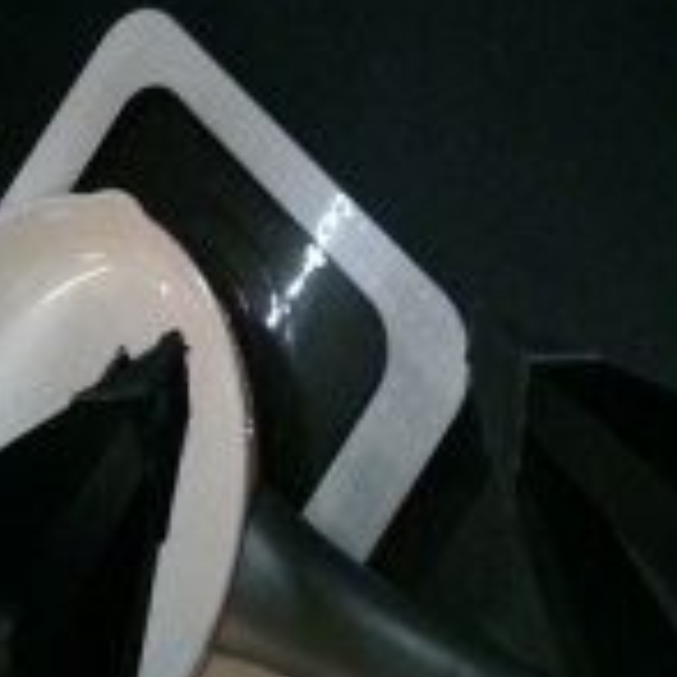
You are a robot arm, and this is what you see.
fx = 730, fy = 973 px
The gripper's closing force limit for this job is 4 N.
Work out how far the white-bordered dark square at pixel [324, 260] is from the spot at [554, 412]. Report lengths in inches. Answer: 4.7
Next, the distance between the spot at [352, 237] and the spot at [444, 6]. Report lengths in inches. Answer: 3.0
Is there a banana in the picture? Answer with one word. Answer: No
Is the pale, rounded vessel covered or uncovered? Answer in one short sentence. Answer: It is uncovered, with its pale inside showing.
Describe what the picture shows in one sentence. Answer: A pale pan-like vessel with a dark handle sits partly over a dark square with a light border on a black surface, with dark gripper fingers at the lower edges.
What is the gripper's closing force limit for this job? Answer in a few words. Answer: 4 N
Along the viewing direction, how far away is the white-bordered dark square at pixel [324, 260], in inches? Answer: 8.7
